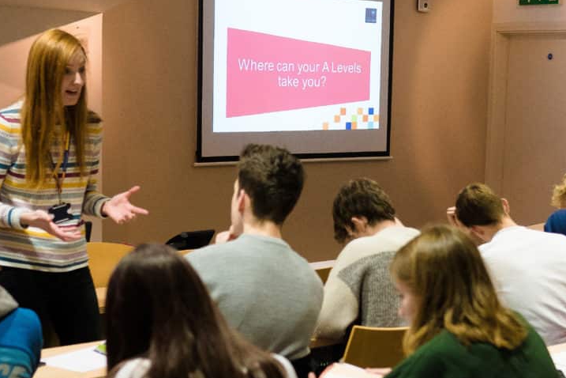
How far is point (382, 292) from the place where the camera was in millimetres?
3565

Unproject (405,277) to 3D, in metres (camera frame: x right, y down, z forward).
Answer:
(0.27, 0.20, 2.25)

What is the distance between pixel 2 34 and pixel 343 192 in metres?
2.50

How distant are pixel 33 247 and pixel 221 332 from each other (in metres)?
1.56

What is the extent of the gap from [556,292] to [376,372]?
45.5 inches

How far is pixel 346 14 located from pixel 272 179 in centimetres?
537

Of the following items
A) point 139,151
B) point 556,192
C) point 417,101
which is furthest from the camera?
point 417,101

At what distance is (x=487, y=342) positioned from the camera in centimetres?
208

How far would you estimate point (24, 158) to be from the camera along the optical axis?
328cm

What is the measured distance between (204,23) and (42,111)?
407 cm

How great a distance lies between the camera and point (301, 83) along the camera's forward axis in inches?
309

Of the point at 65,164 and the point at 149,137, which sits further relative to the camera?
the point at 149,137

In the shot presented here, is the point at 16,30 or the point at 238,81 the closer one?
the point at 16,30

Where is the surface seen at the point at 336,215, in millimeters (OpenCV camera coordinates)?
(204, 100, 3875)

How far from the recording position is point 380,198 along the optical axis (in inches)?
149

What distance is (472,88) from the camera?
9223mm

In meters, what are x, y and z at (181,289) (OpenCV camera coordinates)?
(-0.18, 0.18, 1.81)

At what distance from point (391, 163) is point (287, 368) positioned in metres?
6.78

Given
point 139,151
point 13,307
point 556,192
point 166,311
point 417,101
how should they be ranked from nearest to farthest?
point 166,311
point 13,307
point 556,192
point 139,151
point 417,101

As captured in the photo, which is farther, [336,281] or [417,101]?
[417,101]

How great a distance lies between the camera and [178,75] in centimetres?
715

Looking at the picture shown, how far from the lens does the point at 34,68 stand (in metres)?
3.23

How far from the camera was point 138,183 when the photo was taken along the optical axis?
697cm
